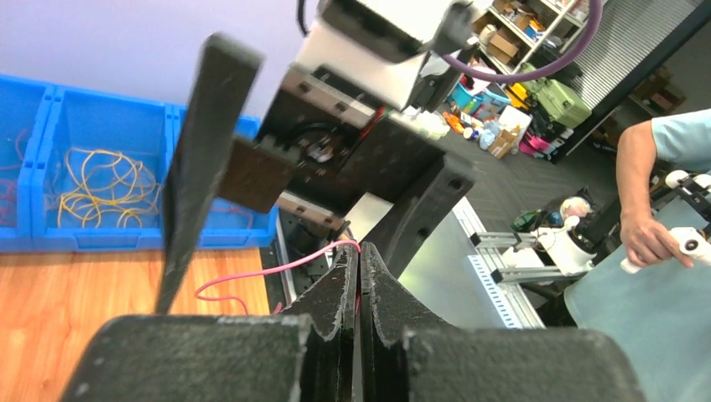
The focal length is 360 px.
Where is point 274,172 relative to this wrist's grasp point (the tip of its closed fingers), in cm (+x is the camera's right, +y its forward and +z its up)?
(-4.6, 4.9, 3.5)

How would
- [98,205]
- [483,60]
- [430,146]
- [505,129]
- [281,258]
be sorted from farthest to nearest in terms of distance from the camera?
[483,60] → [505,129] → [281,258] → [98,205] → [430,146]

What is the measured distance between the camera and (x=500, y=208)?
2.881 m

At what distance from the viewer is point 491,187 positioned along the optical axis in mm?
3054

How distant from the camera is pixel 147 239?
19.99 inches

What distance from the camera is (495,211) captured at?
9.197ft

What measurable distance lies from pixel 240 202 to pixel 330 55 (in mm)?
102

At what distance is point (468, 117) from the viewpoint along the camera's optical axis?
3701 millimetres

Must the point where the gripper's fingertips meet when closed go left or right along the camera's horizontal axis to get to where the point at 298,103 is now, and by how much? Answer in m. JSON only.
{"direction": "left", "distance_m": 0.030}

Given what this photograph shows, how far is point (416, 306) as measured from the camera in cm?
8.2

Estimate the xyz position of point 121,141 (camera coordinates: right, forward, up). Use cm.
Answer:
(-41.6, 62.3, 10.8)

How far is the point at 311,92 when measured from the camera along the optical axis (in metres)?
0.171

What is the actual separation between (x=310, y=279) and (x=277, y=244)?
94 millimetres

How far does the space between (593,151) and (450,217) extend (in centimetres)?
540.5

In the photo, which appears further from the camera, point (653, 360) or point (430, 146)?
point (653, 360)

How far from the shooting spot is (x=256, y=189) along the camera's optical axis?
0.208 meters

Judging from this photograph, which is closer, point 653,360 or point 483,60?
point 653,360

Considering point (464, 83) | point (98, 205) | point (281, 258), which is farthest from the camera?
point (464, 83)

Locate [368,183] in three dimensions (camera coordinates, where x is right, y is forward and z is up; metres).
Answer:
(0.004, 0.203, 0.011)

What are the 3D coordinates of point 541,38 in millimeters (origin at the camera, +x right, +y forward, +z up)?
(1945, 3907, 1801)

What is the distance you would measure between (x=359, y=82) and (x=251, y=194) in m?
0.091

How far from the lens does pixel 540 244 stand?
102.8cm

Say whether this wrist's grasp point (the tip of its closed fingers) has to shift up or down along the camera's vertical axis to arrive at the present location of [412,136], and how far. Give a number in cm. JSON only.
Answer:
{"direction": "up", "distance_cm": 5.1}

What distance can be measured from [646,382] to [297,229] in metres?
0.790

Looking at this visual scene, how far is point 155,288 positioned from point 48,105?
29.4 centimetres

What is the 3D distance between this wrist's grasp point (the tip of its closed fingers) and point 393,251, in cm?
4.8

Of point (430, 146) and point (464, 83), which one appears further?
point (464, 83)
